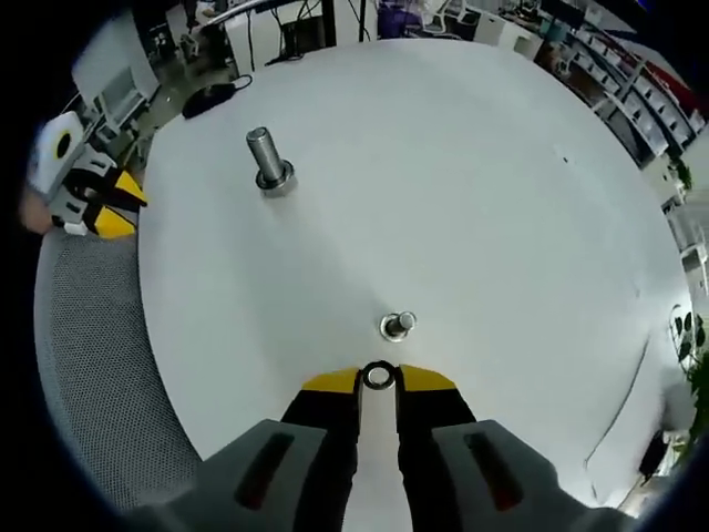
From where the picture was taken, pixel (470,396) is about 150mm away.
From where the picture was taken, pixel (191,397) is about 140mm away.
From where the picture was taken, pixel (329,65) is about 307mm away.
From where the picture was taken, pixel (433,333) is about 167mm away.
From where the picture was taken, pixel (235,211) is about 200mm away.
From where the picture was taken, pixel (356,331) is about 167mm away.
